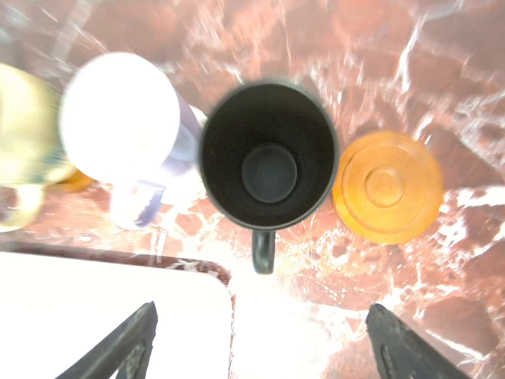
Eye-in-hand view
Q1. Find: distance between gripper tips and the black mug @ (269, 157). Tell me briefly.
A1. Distance from the fingertips to the black mug @ (269, 157): 16 cm.

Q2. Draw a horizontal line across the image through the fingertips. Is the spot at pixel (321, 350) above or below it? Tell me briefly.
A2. The spot at pixel (321, 350) appears below the fingertips in the image.

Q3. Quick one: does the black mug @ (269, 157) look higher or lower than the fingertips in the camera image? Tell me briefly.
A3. In the camera image, the black mug @ (269, 157) appears higher than the fingertips.

